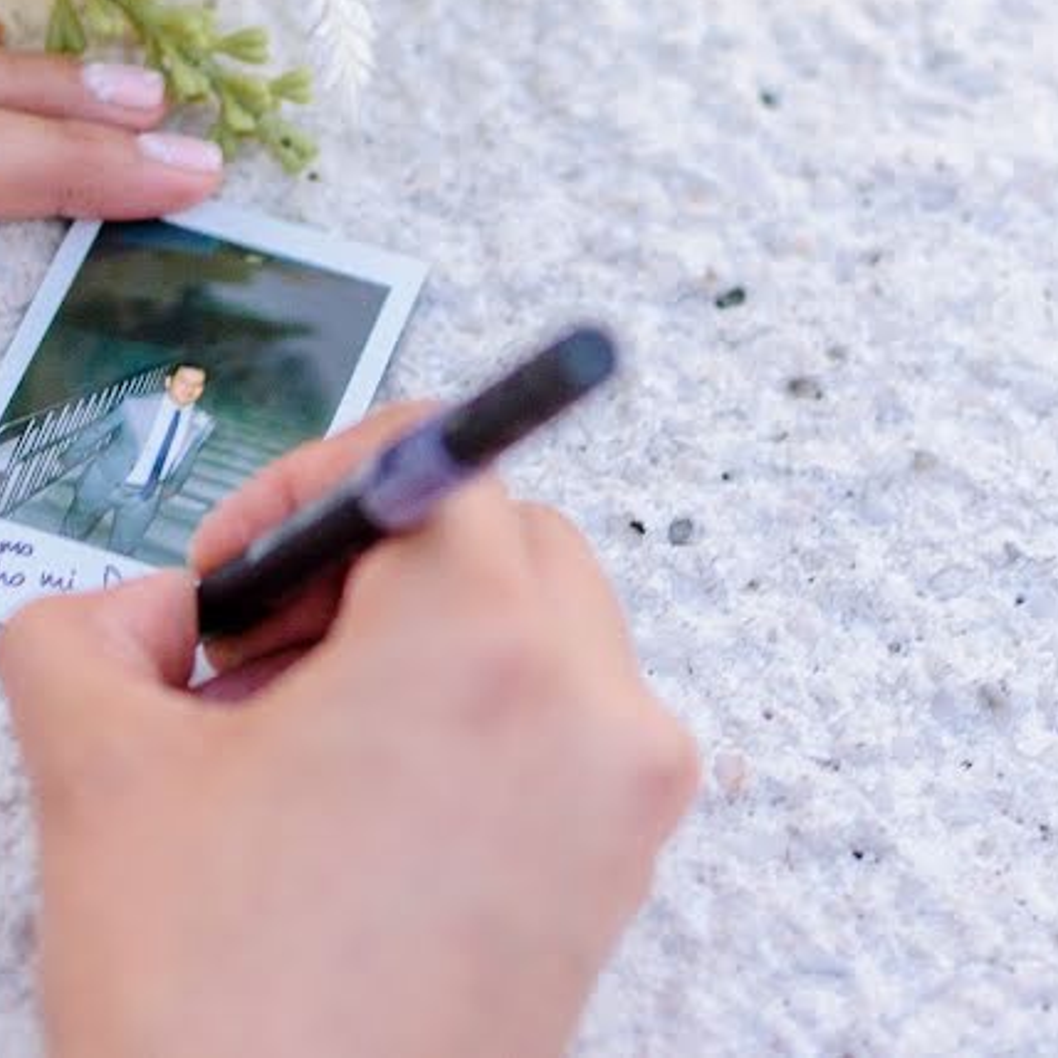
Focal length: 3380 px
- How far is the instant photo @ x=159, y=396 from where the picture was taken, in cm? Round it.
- about 55 centimeters
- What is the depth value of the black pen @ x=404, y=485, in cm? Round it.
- about 44 centimeters
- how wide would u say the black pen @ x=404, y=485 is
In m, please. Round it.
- about 0.01 meters
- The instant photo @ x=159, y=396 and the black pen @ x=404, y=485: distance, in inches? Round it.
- about 4 inches
